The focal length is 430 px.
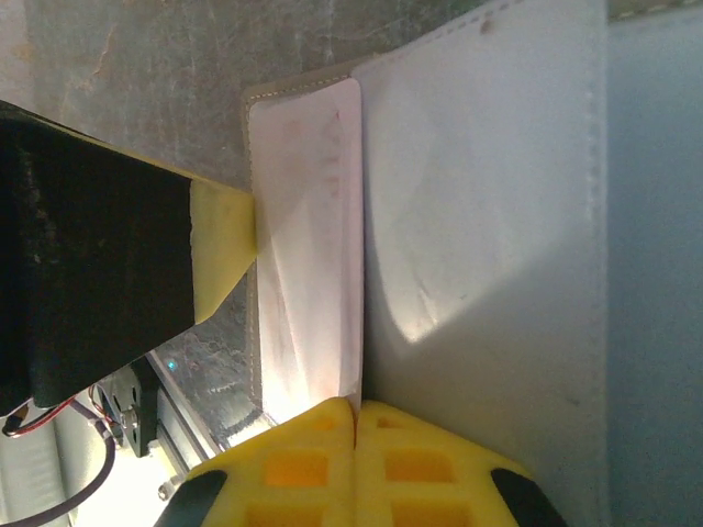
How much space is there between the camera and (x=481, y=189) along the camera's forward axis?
2.81 inches

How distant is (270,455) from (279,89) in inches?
3.79

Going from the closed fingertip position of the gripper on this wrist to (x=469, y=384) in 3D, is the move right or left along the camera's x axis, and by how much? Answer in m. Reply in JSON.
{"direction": "right", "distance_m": 0.020}

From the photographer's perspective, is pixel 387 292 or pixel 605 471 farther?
pixel 387 292

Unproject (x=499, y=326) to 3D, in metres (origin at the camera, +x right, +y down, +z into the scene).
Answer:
(0.024, 0.011, 0.072)

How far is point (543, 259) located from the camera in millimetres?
66

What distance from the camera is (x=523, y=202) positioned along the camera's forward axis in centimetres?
6.7

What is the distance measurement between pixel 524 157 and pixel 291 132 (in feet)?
0.20

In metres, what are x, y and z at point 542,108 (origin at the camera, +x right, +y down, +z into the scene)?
(0.028, -0.023, 0.065)

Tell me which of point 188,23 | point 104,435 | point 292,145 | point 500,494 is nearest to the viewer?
point 500,494

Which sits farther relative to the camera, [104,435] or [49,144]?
[104,435]

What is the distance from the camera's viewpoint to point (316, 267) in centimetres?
10.4

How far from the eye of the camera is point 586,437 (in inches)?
2.64

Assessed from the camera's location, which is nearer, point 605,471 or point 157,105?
point 605,471

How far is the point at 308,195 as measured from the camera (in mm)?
105

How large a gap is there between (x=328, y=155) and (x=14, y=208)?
2.36 inches

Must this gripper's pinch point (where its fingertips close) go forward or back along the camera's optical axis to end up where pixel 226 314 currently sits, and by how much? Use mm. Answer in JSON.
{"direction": "forward", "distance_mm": 75}

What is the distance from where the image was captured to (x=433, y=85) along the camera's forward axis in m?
0.08

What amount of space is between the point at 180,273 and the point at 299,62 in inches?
2.50

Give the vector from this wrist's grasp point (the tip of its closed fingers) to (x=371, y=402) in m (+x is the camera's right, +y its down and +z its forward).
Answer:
(0.003, -0.006, -0.005)

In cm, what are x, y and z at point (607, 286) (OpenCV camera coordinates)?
(3.8, 0.4, 6.5)

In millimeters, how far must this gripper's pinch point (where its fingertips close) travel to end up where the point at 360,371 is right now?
11

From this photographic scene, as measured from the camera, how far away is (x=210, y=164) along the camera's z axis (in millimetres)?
160

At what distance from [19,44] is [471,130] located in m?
0.52

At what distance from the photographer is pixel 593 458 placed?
67 mm

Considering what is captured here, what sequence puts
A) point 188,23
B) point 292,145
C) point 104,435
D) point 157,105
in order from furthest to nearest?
point 104,435, point 157,105, point 188,23, point 292,145

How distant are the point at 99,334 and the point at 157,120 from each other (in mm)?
132
